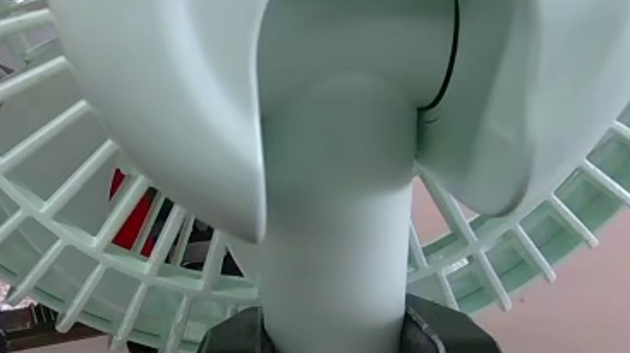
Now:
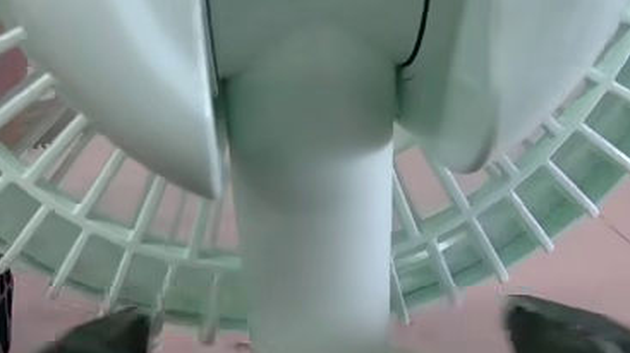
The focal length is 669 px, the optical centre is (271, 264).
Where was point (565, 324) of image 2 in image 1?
on the gripper
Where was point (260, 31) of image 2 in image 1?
moved
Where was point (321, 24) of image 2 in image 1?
moved
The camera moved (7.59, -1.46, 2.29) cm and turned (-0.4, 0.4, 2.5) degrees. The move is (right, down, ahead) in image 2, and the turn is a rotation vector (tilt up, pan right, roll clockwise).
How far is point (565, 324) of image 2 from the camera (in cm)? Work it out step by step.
Same point in image 1: it moves with the camera, so can't triangulate
Depth by eye ≈ 8.5 cm
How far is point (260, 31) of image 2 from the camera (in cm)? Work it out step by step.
Same point in image 1: it moved, so can't triangulate
Depth by eye ≈ 6.6 cm
